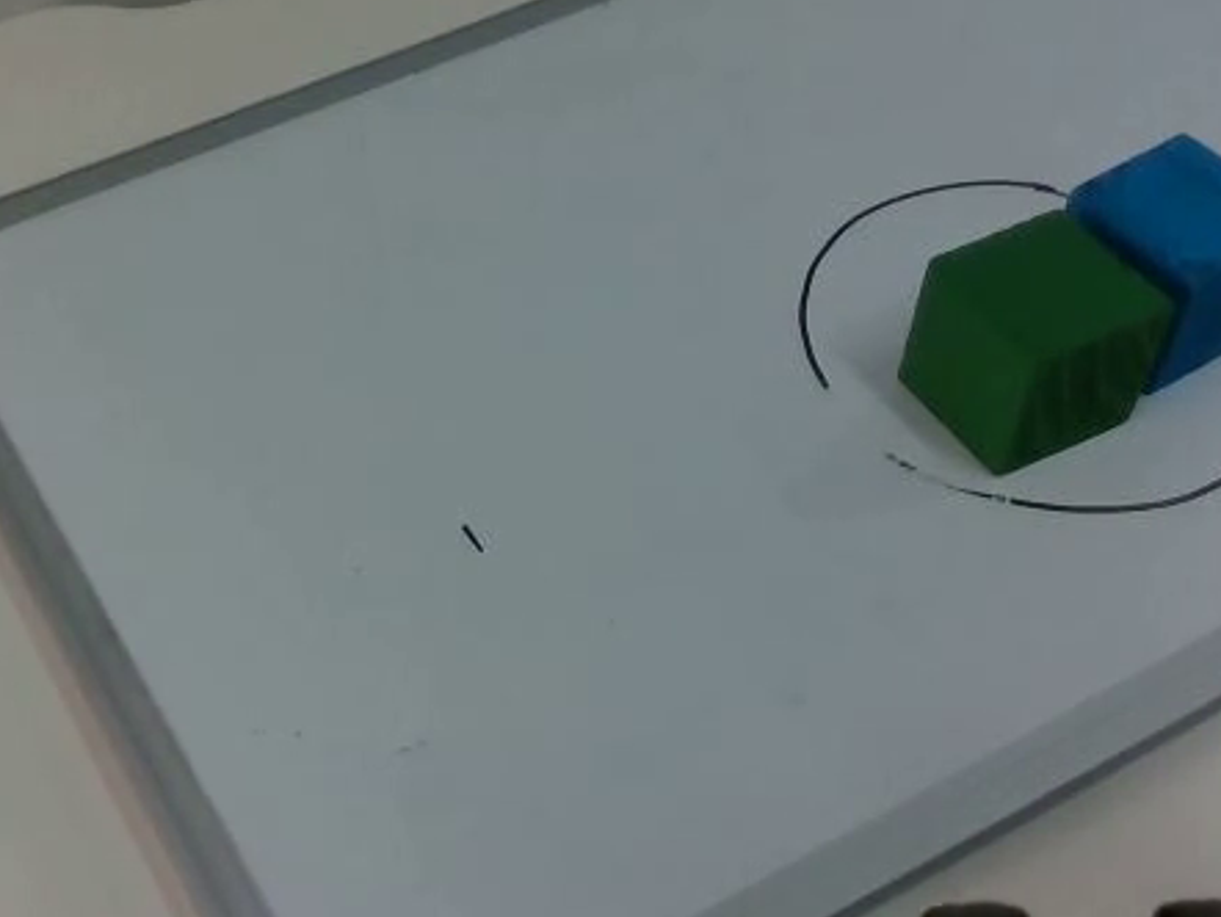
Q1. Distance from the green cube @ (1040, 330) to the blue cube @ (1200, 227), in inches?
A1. 2.6 inches

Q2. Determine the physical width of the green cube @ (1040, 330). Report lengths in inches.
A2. 2.9 inches

